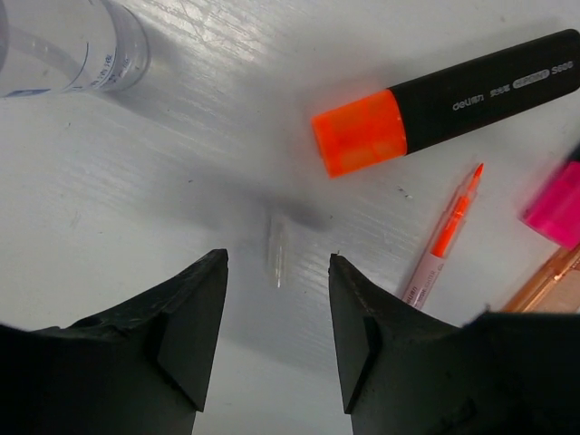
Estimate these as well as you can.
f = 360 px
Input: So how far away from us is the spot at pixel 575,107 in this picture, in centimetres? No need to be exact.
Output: Roughly 15 centimetres.
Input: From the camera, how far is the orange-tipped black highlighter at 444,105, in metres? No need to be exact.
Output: Roughly 0.13 metres.
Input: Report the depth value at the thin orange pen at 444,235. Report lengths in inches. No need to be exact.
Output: Roughly 6 inches.
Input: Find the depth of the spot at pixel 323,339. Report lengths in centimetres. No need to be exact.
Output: Roughly 19 centimetres.
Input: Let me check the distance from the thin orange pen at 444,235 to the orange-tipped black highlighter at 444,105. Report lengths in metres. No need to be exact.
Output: Roughly 0.06 metres.
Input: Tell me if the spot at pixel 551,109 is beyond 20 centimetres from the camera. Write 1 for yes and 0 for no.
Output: 0
